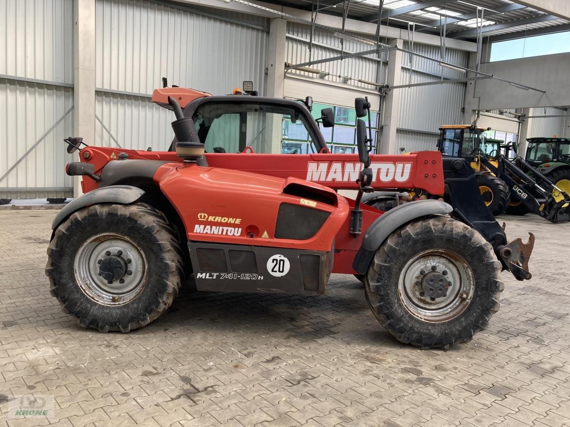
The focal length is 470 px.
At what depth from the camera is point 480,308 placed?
152 inches

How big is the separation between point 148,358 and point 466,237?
8.67 feet

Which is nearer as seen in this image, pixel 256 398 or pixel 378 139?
pixel 256 398

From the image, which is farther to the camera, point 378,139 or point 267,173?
point 378,139

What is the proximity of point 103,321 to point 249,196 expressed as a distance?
1.58 m

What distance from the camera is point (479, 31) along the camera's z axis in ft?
61.9

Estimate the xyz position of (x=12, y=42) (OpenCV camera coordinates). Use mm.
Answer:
(-6602, -4148, 11513)

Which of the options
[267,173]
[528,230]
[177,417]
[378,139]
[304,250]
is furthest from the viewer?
[378,139]

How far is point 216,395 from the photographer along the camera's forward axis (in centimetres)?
299

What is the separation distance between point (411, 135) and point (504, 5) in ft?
21.0

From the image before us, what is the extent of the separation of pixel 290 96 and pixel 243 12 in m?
3.24

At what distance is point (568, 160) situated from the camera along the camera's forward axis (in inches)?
686

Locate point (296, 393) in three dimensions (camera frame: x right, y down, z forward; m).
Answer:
(0.07, 1.17, 3.07)

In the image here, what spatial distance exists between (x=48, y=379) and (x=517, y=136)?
91.6ft

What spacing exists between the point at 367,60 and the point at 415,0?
3803mm

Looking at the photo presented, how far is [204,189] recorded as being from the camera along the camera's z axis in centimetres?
378

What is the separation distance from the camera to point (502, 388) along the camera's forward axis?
333 centimetres

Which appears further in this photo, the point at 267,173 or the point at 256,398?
the point at 267,173

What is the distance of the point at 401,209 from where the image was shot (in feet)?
12.9

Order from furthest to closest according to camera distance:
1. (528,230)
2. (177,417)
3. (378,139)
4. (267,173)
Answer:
(378,139), (528,230), (267,173), (177,417)

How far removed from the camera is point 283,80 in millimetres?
16027

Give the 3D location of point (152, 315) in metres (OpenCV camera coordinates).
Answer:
(-1.08, 0.83, 3.86)

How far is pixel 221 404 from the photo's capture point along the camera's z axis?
2.88m
